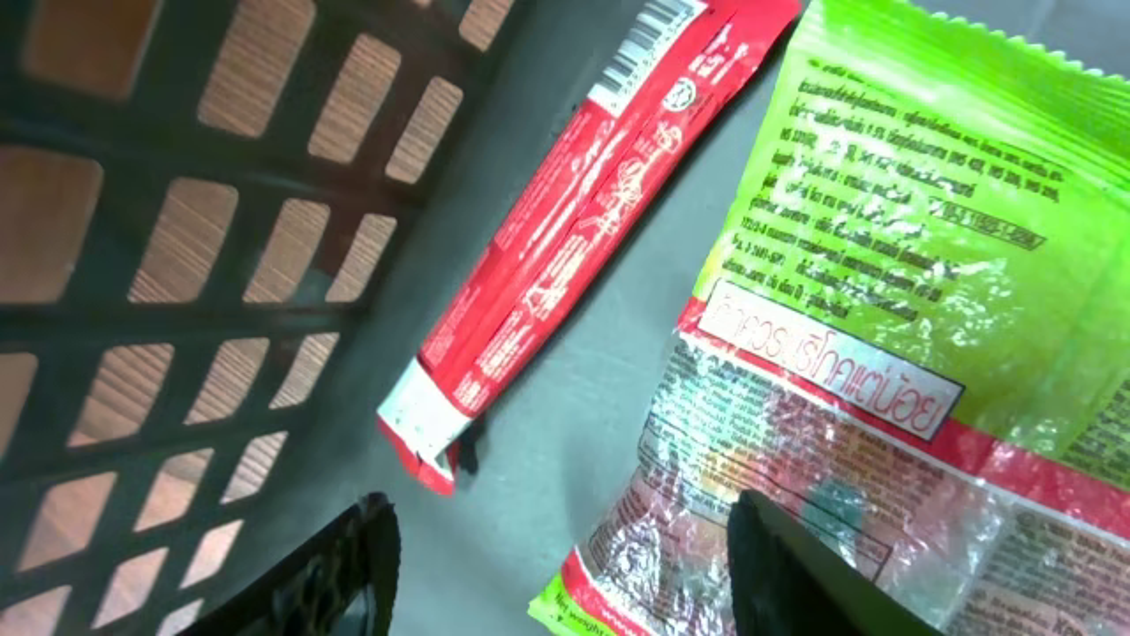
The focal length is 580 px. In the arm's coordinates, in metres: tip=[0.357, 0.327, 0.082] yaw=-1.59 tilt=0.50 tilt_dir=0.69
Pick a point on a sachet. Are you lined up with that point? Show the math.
Sachet: at (565, 232)
Where the gripper would land: (637, 429)
Offset right in the picture: about -0.018 m
Offset up in the picture: about 0.051 m
Picture right, in the arm's axes = (cos(yaw), sin(yaw)) = (cos(-1.59), sin(-1.59)) = (-0.019, -1.000)
Picture up, in the arm's axes = (-sin(yaw), cos(yaw)) = (1.000, -0.019)
Move = offset right * picture right + offset up * picture up = -0.018 * (-0.019, -1.000) + 0.051 * (1.000, -0.019) = (0.051, 0.017) m
New position = tip + move = (0.357, 0.327) + (0.051, 0.017) = (0.408, 0.344) m
Distance to move = sqrt(0.051^2 + 0.017^2) = 0.054 m
Lined up (within 0.02 m)? 0.054 >= 0.02, so no
